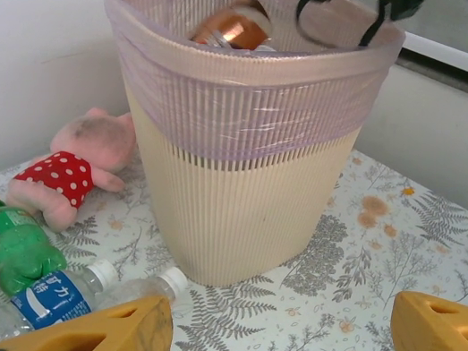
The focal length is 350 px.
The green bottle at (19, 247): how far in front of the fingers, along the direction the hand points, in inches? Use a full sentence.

Along the tool axis, the green bottle at (19, 247) sits beyond the tool tip by 9.1 in.

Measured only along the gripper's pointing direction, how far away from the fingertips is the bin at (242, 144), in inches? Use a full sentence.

The gripper's remaining advance to be level with the bin at (242, 144) is 7.6 in.

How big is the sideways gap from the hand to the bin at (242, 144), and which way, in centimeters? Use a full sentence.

Compared with the fingertips, the bin at (242, 144) sits off to the side by 2.9 cm to the left.

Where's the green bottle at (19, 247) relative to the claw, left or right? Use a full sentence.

With the gripper as reference, the green bottle at (19, 247) sits to the left.

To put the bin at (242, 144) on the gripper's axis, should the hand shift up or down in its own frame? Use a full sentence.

In gripper coordinates, pointing straight at the bin at (242, 144) requires the gripper to move down.

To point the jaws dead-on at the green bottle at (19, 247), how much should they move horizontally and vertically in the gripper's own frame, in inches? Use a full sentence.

In the gripper's own frame, pointing the fingers straight at the green bottle at (19, 247) calls for a shift of 10.9 in to the left and 6.0 in down.

